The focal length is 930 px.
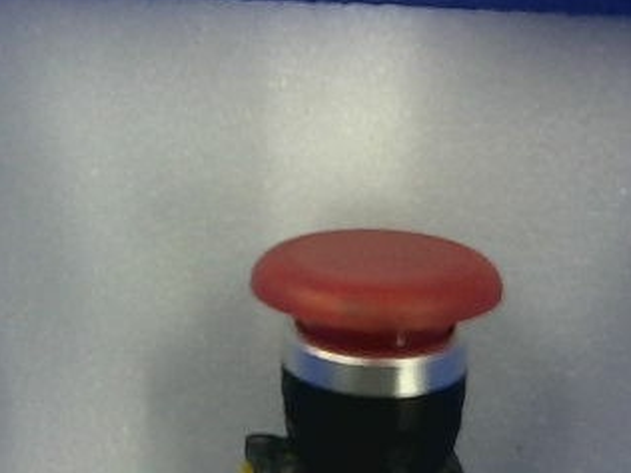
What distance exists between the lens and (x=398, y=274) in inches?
5.67

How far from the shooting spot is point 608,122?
0.544 feet

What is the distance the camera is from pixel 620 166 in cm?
16.7

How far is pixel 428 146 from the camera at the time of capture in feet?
0.546

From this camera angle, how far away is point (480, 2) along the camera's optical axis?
161 mm

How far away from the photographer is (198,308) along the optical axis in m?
0.171

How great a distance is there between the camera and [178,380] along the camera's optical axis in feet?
0.568

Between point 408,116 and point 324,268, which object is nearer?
point 324,268

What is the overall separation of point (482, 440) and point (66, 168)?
92mm

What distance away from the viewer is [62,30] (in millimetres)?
162

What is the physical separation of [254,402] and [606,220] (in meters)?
0.072

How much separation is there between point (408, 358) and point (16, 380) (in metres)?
0.078

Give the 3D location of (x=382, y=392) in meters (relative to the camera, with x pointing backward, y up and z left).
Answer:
(-0.138, -0.023, -0.010)

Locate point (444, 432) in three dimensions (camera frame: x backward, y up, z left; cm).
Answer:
(-14.5, -3.0, -2.0)

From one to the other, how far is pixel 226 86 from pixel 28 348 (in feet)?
0.199

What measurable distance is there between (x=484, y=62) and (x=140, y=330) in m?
0.079

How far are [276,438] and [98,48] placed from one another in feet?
0.247

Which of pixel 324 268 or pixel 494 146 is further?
pixel 494 146

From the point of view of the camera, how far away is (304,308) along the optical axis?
0.462 ft

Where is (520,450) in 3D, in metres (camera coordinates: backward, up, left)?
(-0.176, -0.040, -0.038)
